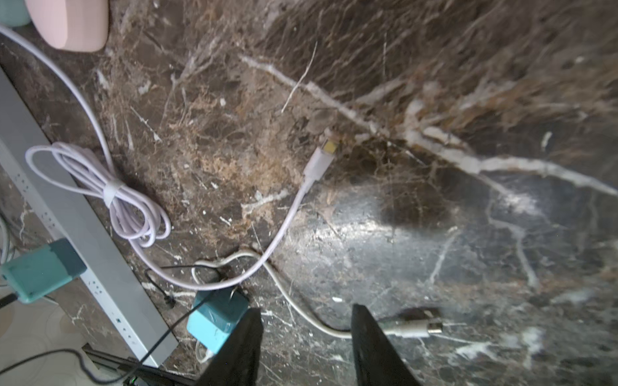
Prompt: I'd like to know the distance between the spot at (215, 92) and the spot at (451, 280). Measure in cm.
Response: Approximately 16.7 cm.

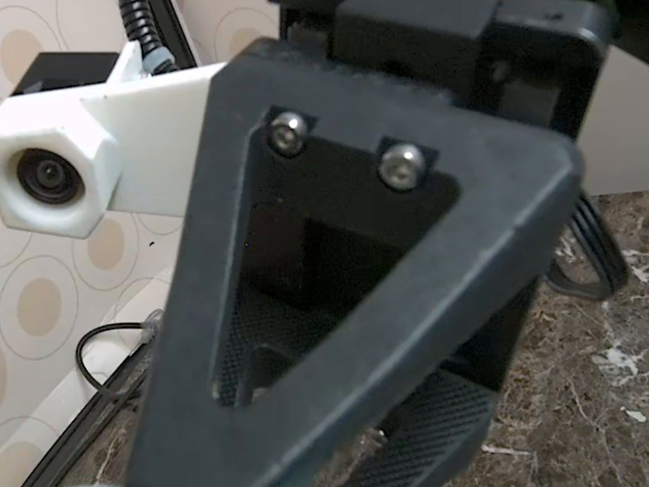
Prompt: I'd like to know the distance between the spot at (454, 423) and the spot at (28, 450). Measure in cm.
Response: Approximately 59.6 cm.

